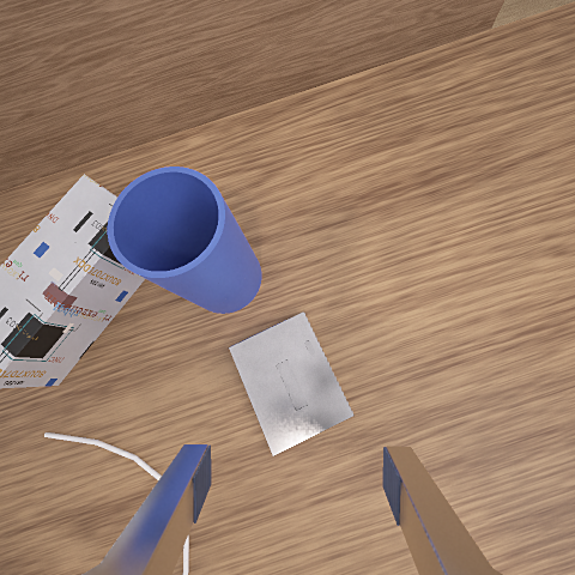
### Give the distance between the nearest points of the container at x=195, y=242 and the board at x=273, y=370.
1 in

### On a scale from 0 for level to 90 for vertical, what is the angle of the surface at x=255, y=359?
0 deg

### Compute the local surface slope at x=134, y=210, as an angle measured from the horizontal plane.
90 deg

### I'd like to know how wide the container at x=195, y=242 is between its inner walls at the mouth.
2 in

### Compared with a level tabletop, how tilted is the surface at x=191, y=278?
90 deg

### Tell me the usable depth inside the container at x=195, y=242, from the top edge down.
4 in

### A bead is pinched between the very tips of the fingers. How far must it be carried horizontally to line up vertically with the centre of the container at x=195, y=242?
5 in

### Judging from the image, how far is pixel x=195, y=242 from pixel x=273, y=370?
4 in

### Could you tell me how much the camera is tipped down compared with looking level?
74 deg

